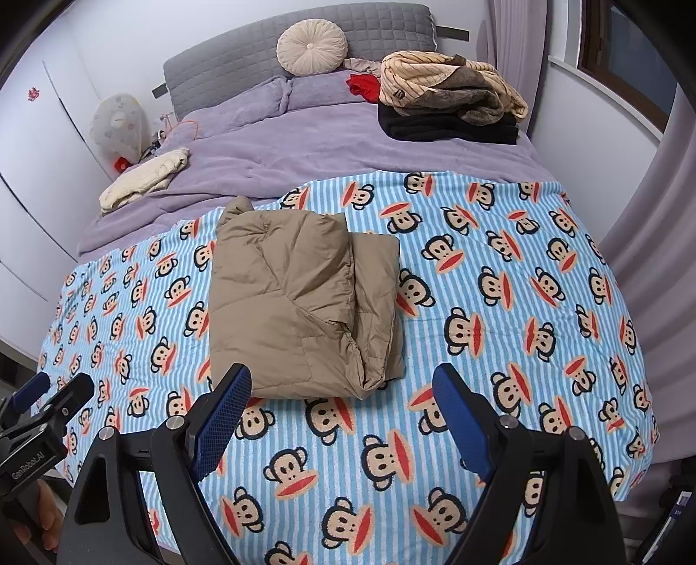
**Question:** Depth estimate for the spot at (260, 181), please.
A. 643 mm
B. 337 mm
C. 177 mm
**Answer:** A

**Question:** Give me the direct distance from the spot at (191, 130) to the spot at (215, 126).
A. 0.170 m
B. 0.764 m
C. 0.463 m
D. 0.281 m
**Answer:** A

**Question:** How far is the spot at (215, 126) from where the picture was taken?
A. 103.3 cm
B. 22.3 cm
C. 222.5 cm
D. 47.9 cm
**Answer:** A

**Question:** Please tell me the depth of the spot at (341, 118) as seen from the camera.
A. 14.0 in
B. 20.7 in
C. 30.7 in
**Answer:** C

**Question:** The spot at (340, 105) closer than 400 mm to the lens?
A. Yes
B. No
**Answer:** B

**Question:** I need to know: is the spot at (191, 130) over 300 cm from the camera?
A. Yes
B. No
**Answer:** B

